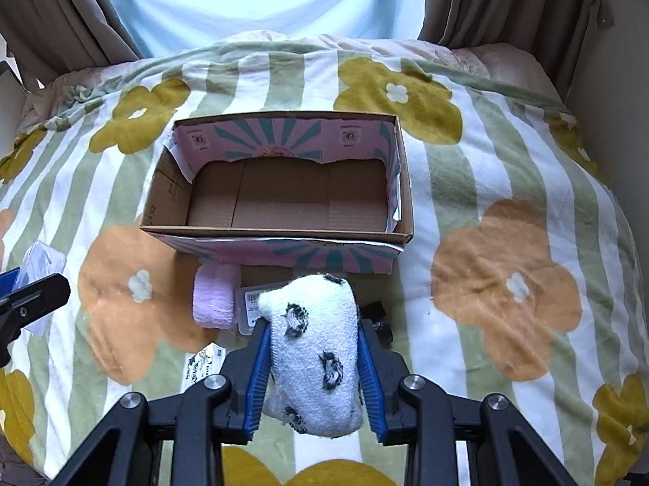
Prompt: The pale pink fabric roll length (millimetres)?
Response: 81

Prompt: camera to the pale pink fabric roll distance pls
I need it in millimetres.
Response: 318

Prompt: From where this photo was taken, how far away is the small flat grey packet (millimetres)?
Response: 323

